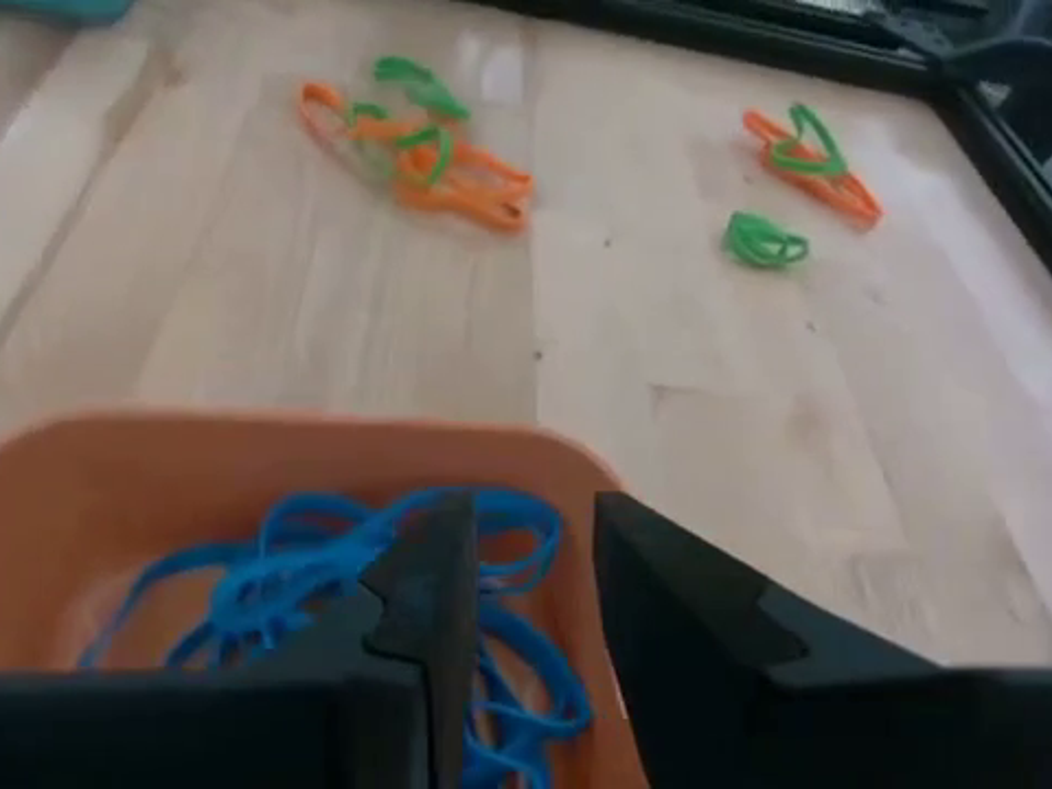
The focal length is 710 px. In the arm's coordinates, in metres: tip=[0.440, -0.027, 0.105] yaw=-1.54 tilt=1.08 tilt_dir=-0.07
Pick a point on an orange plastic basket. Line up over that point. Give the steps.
Orange plastic basket: at (104, 492)
Spot straight below the gripper: (433, 728)
Error right in the picture ~ -0.091 m
Error up in the picture ~ 0.041 m
Picture right, in the arm's axes = (cos(yaw), sin(yaw)) = (cos(-1.54), sin(-1.54)) = (0.031, -1.000)
Picture up, in the arm's axes = (-sin(yaw), cos(yaw)) = (1.000, 0.031)
Move = error right * picture right + error up * picture up = -0.091 * (0.031, -1.000) + 0.041 * (1.000, 0.031) = (0.038, 0.092) m
Target = tip + move = (0.440, -0.027) + (0.038, 0.092) = (0.478, 0.065) m
Distance to move = sqrt(0.038**2 + 0.092**2) = 0.100 m
Lined up already (within 0.02 m)? 0.100 >= 0.02, so no
